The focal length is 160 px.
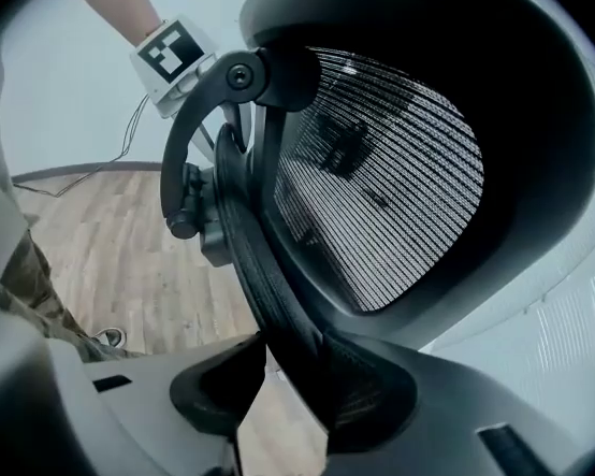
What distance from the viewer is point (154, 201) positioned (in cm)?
103.5

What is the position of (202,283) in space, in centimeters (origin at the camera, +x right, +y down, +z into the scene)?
(-57.4, 26.7, 86.6)

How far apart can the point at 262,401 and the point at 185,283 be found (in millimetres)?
782

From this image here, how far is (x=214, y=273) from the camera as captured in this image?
3.090 feet

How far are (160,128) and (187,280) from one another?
4.370 feet

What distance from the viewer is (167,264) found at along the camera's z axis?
2.679 ft

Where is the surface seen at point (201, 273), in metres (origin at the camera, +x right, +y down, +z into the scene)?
(-0.598, 0.214, 0.899)

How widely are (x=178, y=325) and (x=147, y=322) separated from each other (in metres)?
0.170

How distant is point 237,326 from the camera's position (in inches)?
31.72

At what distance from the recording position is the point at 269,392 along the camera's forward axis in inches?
24.43

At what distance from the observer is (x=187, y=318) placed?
0.699 metres

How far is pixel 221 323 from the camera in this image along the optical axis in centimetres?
77.2

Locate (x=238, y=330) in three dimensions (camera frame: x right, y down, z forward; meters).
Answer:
(-0.328, 0.515, 0.791)

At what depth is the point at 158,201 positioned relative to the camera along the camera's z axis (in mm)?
1054

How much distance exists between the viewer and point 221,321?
30.68 inches

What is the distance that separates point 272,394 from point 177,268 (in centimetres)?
90.8
